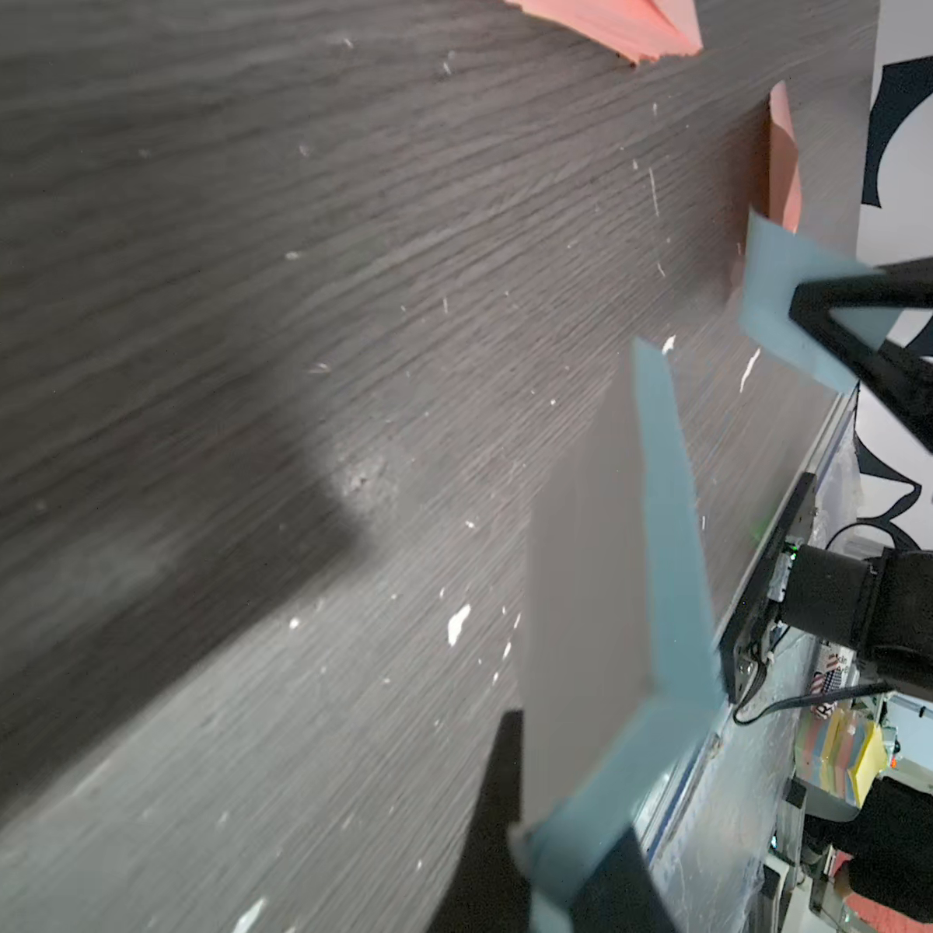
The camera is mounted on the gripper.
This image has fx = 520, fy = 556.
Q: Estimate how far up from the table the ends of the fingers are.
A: Approx. 1.9 in.
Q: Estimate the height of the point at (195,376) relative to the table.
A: Approx. 0.0 in.
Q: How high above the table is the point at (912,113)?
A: Approx. 0.8 in.
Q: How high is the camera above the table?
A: Approx. 3.9 in.
